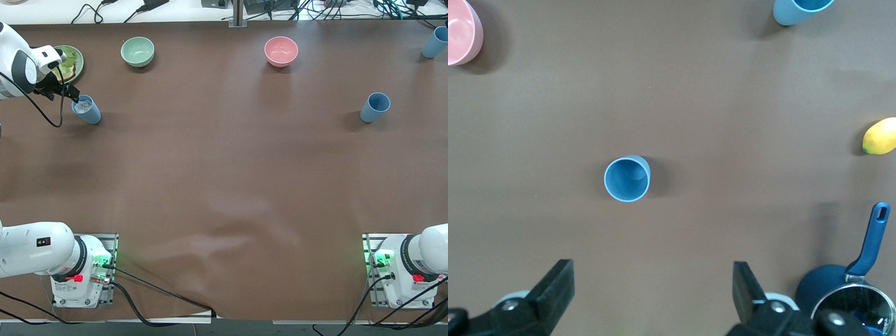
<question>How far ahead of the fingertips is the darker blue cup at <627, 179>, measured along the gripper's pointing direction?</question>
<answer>40.0 cm.</answer>
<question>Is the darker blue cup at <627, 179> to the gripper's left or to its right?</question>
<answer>Left.</answer>
